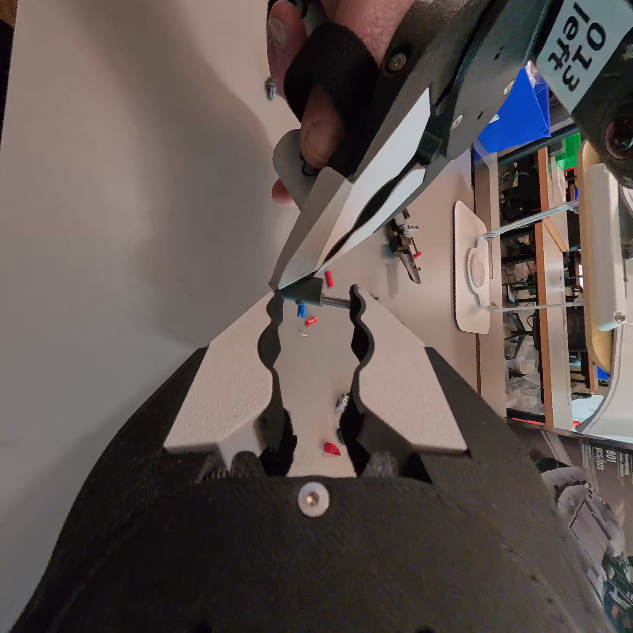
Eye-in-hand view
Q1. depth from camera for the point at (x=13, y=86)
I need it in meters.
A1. 0.121 meters

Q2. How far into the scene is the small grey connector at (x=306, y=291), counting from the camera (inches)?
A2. 5.4 inches

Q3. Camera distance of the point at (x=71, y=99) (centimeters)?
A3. 13.5 centimeters

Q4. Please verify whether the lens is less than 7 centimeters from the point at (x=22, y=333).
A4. No

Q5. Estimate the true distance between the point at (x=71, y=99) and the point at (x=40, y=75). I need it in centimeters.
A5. 1.2 centimeters

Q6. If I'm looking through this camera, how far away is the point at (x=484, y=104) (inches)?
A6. 5.0 inches

